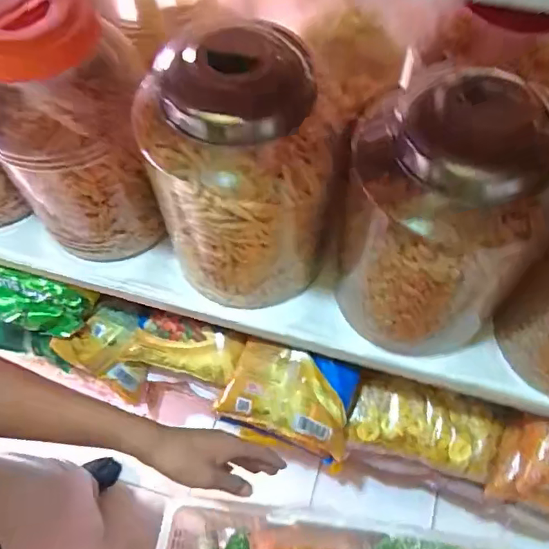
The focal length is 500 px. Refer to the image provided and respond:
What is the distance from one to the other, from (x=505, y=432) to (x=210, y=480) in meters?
0.599

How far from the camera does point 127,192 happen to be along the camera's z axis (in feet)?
2.513

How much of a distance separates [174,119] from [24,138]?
0.311 m

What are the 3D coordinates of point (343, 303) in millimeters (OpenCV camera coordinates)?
(116, 50, 844)

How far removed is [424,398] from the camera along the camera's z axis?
901mm

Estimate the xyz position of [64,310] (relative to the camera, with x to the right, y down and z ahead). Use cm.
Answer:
(-37.4, 6.6, 90.4)

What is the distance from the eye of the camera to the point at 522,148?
53.5 centimetres

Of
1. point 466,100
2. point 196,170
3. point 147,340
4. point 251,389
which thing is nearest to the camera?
point 466,100

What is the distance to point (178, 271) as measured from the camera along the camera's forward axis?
33.50 inches

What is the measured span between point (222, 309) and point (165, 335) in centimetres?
15.3

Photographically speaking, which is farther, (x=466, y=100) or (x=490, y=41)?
(x=490, y=41)

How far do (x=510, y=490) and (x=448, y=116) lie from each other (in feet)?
2.104

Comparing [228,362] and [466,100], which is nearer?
[466,100]

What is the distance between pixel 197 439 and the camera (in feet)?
1.600

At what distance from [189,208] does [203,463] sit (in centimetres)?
30.4

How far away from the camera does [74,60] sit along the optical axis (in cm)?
60.2

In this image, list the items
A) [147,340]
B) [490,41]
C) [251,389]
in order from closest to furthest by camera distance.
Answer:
[490,41], [251,389], [147,340]

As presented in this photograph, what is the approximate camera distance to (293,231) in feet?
2.245

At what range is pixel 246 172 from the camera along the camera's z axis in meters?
0.624

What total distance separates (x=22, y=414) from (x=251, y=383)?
17.72 inches

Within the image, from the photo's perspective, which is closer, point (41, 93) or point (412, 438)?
point (41, 93)

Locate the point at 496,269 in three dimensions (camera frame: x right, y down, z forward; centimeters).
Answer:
(26.5, -0.5, 59.9)

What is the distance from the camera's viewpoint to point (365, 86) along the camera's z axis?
89.9 centimetres
